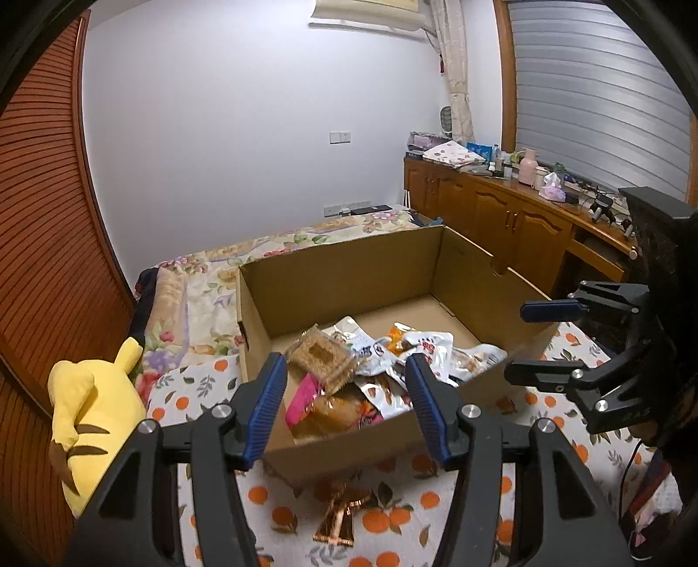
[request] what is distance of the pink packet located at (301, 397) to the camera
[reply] Roughly 254 mm
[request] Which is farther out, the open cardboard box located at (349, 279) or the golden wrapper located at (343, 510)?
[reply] The open cardboard box
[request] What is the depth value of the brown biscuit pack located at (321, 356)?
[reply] Roughly 295 mm
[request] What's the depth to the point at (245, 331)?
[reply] Roughly 227 mm
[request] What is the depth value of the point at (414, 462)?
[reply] Roughly 221 mm
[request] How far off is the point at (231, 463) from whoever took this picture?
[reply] Roughly 62 mm
